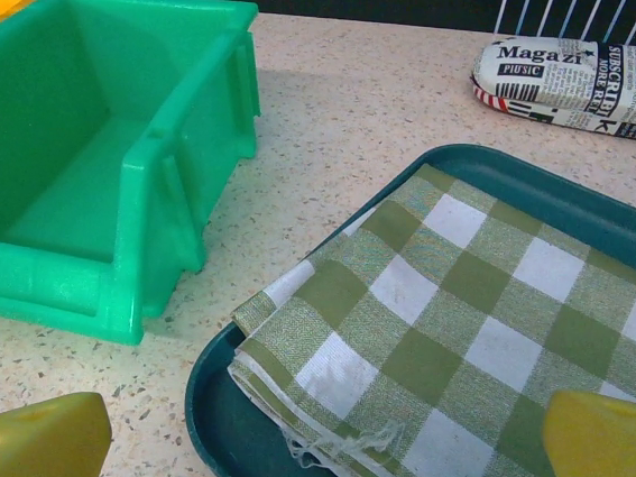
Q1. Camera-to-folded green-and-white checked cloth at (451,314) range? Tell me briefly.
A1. About 18.6 cm from the camera.

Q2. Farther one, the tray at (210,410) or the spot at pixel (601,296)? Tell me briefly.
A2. the spot at pixel (601,296)

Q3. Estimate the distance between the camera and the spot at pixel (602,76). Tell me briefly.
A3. 27.4 cm, roughly.

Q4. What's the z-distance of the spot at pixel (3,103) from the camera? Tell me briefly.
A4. It's 21.4 cm away.

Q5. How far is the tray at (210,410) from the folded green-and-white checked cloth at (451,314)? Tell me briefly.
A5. It's about 10.5 cm.

